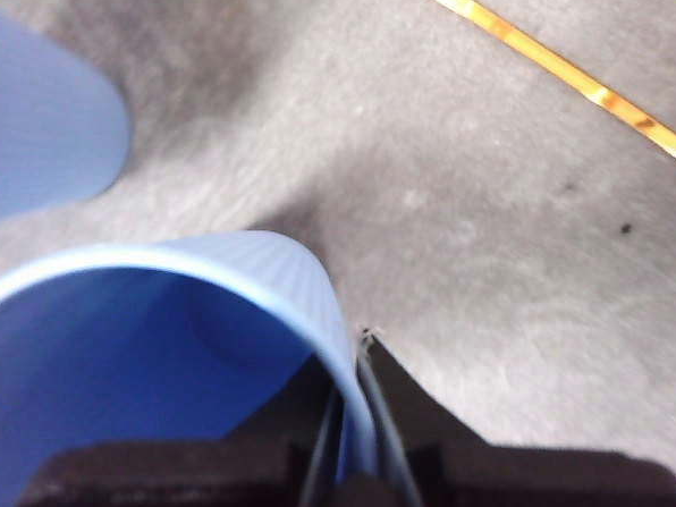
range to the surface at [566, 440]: 18.9 cm
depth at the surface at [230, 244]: 13.9 cm
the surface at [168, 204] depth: 20.1 cm
